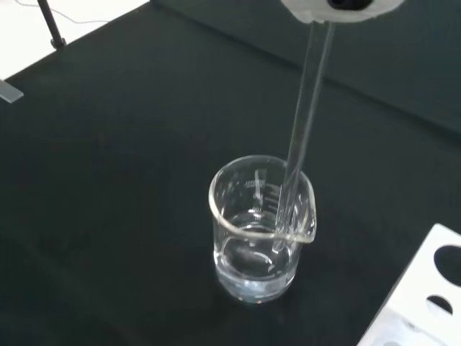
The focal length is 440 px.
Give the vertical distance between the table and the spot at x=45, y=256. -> Roughly 0.000 meters
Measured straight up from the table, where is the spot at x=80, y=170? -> Roughly 0.000 meters
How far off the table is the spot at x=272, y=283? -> Roughly 0.026 meters
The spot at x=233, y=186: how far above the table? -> Roughly 0.079 meters
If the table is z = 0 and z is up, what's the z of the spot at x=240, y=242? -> Roughly 0.083 meters
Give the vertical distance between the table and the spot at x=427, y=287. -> Roughly 0.084 meters
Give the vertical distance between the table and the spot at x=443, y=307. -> Roughly 0.081 meters
